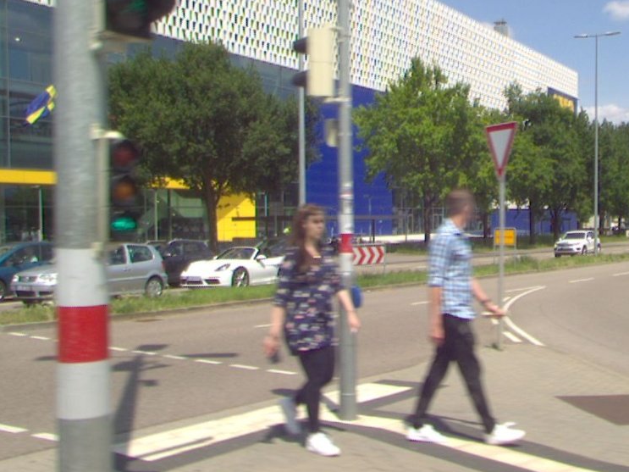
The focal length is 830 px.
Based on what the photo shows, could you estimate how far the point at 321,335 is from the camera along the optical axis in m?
6.01

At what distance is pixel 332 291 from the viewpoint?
609 centimetres

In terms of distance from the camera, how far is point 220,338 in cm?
1353

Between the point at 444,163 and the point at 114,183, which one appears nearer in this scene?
the point at 114,183

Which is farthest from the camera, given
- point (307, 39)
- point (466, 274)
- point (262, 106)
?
point (262, 106)

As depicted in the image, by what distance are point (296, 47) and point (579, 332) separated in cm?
941

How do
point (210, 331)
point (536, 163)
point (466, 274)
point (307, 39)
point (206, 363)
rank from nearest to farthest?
point (466, 274)
point (307, 39)
point (206, 363)
point (210, 331)
point (536, 163)

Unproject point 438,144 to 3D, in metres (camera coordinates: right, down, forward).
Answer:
(8.95, -6.33, 59.02)

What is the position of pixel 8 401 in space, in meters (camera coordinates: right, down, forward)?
(-2.87, 1.51, 8.27)

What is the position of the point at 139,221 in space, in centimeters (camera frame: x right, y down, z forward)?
(-77, -6, 385)

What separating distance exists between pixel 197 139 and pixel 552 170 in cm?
4226

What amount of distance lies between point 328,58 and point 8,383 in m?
5.09

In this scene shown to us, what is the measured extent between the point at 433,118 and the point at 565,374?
6098 centimetres

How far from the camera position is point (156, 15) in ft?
12.4

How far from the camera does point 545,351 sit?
1097cm

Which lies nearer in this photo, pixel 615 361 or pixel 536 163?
pixel 615 361

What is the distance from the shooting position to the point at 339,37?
6.92 meters

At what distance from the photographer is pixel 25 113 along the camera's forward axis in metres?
45.9

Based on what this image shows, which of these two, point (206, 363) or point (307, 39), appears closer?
point (307, 39)

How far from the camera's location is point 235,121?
4034 centimetres

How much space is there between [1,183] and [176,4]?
53181 millimetres

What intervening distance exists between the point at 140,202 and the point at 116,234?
0.24 m

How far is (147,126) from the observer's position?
3896 centimetres
